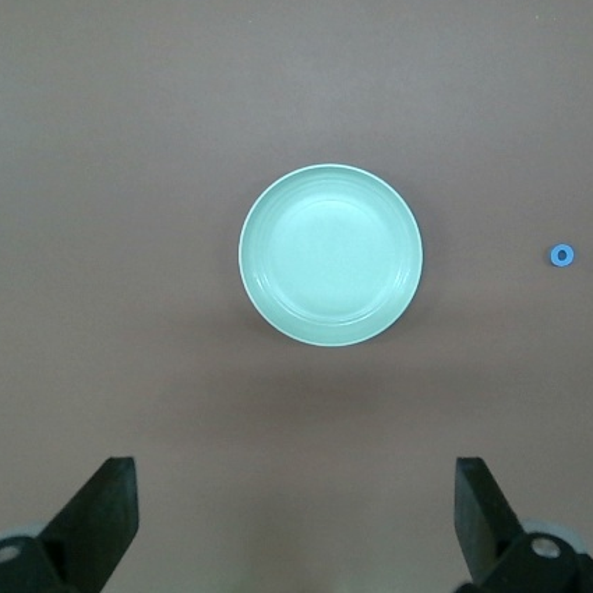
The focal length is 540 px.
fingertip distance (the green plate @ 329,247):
44 cm
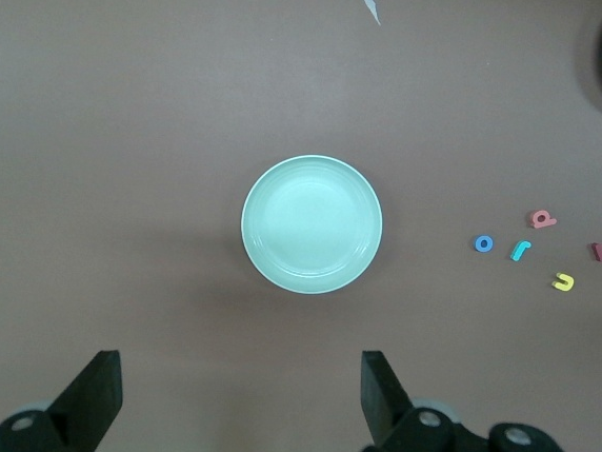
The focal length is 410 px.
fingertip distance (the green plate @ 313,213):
44 cm
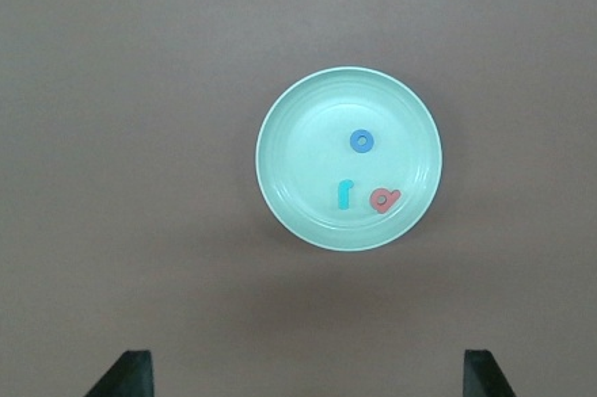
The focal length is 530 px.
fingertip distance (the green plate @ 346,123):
42 cm
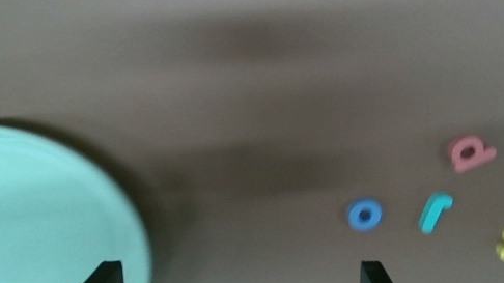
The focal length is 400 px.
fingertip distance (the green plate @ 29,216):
20 cm
